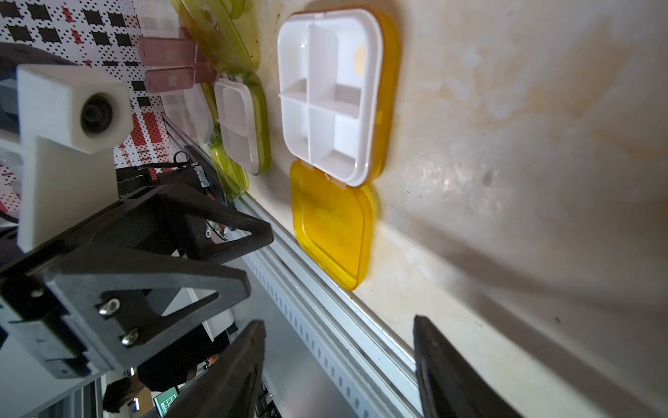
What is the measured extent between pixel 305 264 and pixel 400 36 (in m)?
0.174

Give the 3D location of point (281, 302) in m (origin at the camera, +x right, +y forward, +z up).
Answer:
(-0.065, 0.284, -0.110)

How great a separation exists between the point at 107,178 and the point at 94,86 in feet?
0.184

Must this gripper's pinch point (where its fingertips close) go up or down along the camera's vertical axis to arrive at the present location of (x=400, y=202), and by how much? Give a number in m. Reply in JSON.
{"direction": "up", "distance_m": 0.052}

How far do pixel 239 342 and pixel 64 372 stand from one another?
0.119 m

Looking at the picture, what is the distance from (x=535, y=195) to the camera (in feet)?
0.243

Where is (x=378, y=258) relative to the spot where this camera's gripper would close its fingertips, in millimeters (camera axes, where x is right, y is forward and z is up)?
(25, 43, 21)

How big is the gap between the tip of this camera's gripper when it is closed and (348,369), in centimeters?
13.6

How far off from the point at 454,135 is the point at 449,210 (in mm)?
28

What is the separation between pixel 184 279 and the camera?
118 millimetres

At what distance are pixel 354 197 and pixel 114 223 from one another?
137 mm

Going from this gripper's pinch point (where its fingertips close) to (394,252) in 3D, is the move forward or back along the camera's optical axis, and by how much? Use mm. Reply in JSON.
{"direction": "forward", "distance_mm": 32}

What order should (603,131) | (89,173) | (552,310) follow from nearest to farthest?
(603,131), (552,310), (89,173)

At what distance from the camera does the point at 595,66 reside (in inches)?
2.26

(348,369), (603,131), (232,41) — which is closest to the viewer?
(603,131)

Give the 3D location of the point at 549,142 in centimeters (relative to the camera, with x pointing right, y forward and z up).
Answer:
(6.2, 6.8, 1.7)

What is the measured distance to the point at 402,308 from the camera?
0.445 feet

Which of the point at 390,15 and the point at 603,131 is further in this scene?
the point at 390,15

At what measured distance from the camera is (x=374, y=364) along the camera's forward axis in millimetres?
177

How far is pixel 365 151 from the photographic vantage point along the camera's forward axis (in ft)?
0.349

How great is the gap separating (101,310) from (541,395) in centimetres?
19.6

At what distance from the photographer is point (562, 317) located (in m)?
0.078

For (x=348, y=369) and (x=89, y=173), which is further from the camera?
(x=348, y=369)

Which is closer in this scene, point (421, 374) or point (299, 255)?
point (421, 374)

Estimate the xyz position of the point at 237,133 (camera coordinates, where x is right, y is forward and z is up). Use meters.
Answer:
(-0.082, 0.197, 0.057)

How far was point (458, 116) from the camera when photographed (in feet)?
0.274

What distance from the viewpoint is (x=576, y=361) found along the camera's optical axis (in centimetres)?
7.9
